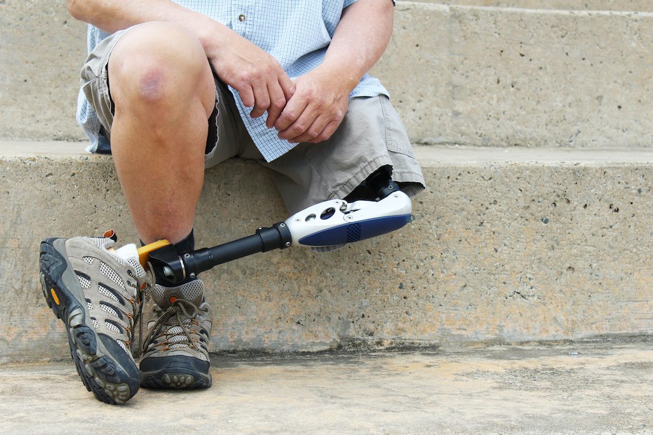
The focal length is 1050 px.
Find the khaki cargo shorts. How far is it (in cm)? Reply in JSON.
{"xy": [300, 163], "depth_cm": 205.0}
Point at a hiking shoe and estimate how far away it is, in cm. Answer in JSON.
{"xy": [96, 310], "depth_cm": 171.7}
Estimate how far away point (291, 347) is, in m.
2.139
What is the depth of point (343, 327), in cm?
215.2
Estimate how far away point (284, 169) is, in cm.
207.8
